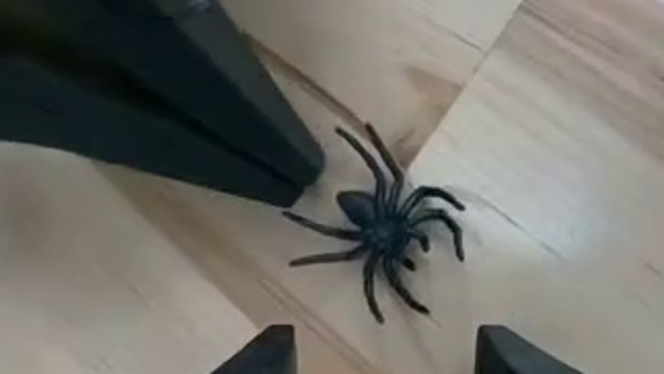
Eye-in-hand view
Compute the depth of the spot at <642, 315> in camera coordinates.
10.0 cm
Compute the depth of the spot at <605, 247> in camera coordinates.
10.3 cm
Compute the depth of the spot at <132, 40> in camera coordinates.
10.7 cm
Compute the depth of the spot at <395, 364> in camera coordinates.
11.9 cm
